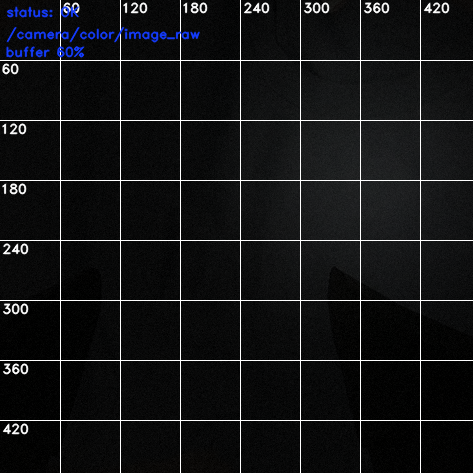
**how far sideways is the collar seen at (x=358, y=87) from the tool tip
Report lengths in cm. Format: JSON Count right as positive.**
{"right_cm": 9.0}

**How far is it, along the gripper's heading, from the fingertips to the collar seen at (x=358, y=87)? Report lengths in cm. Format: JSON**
{"result_cm": 15.3}

